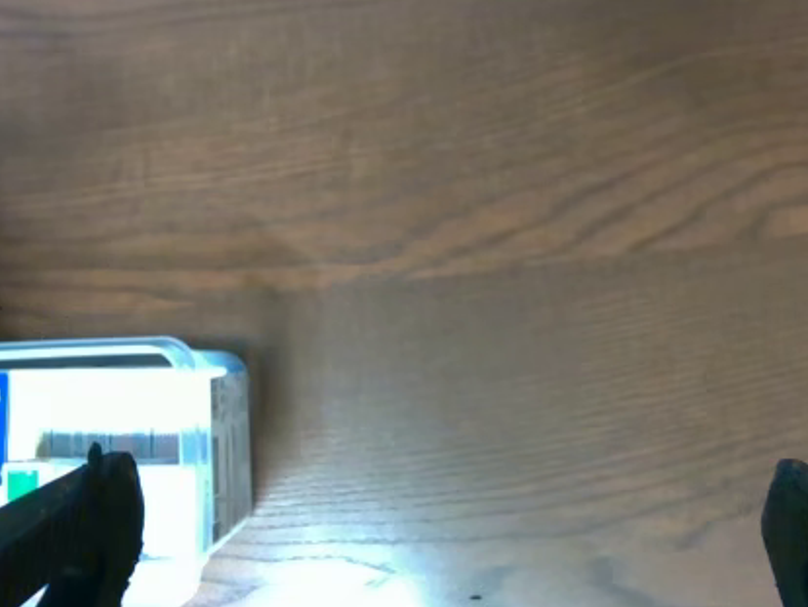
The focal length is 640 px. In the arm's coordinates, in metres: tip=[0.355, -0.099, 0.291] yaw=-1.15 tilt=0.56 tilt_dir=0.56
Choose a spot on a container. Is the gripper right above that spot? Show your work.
Container: at (207, 375)
Where the gripper would land: (496, 395)
Error right in the picture ≈ -0.158 m
Error up in the picture ≈ 0.012 m
Picture right, in the arm's axes = (cos(yaw), sin(yaw)) = (cos(-1.15), sin(-1.15)) = (0.408, -0.913)
Picture up, in the arm's axes = (-sin(yaw), cos(yaw)) = (0.913, 0.408)
Move = error right × picture right + error up × picture up = -0.158 × (0.408, -0.913) + 0.012 × (0.913, 0.408) = (-0.054, 0.149) m
Goal = tip + move = (0.355, -0.099) + (-0.054, 0.149) = (0.301, 0.050) m
Distance to move = √((-0.054)² + 0.149²) = 0.158 m
Lined up (within 0.02 m)? 0.158 ≥ 0.02, so no
